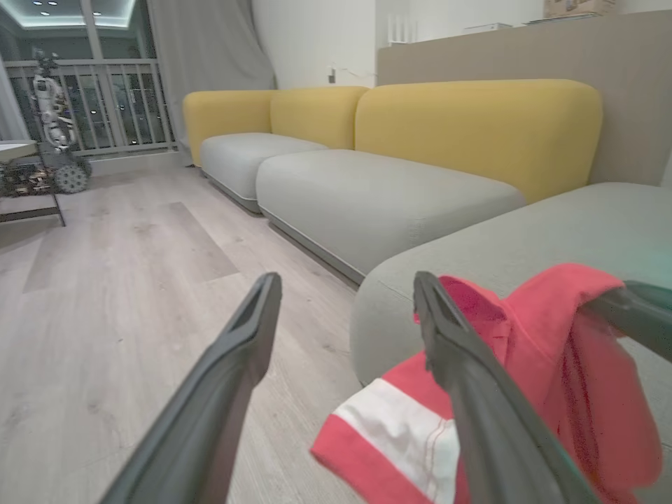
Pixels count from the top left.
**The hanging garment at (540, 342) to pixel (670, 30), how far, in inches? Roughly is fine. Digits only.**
55

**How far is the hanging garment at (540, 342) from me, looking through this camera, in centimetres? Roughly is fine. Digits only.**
14

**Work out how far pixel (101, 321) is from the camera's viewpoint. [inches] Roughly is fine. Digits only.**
44

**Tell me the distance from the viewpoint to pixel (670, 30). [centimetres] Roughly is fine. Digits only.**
91

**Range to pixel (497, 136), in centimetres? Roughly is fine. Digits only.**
119

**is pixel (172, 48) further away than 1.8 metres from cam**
Yes.

